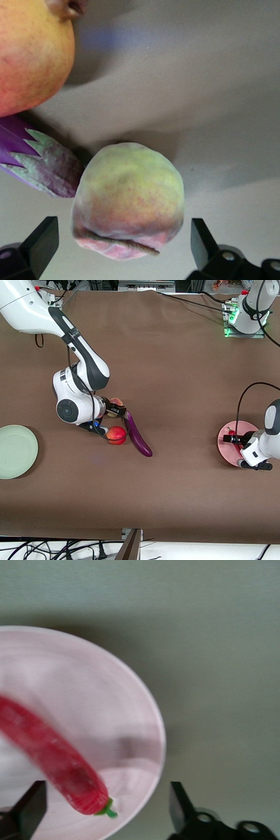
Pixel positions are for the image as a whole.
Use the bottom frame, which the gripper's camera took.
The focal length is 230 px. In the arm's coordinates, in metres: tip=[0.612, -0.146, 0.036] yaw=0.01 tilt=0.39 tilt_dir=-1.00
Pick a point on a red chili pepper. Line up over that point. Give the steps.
Red chili pepper: at (45, 741)
Spot straight below the gripper: (102, 760)
Gap right in the picture ≈ -0.040 m
Gap up in the picture ≈ 0.039 m
Picture right, in the arm's axes = (cos(yaw), sin(yaw)) = (cos(0.01), sin(0.01)) = (1.000, 0.010)
Picture up, in the arm's axes = (-sin(yaw), cos(yaw)) = (-0.010, 1.000)
Move = gap right * picture right + gap up * picture up = -0.040 * (1.000, 0.010) + 0.039 * (-0.010, 1.000) = (-0.040, 0.039) m
Target = tip + move = (0.612, -0.146) + (-0.040, 0.039) = (0.572, -0.107) m
Distance to move = sqrt((-0.040)^2 + 0.039^2) = 0.056 m
Lined up to begin with (within 0.02 m)? 0.056 >= 0.02, so no
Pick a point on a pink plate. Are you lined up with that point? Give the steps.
Pink plate: at (109, 688)
Spot straight below the gripper: (102, 760)
Gap right in the picture ≈ 0.009 m
Gap up in the picture ≈ 0.066 m
Picture right, in the arm's axes = (cos(yaw), sin(yaw)) = (cos(0.01), sin(0.01)) = (1.000, 0.010)
Picture up, in the arm's axes = (-sin(yaw), cos(yaw)) = (-0.010, 1.000)
Move = gap right * picture right + gap up * picture up = 0.009 * (1.000, 0.010) + 0.066 * (-0.010, 1.000) = (0.008, 0.066) m
Target = tip + move = (0.612, -0.146) + (0.008, 0.066) = (0.620, -0.080) m
Distance to move = sqrt(0.008^2 + 0.066^2) = 0.066 m
Lined up (within 0.02 m)? 0.066 >= 0.02, so no
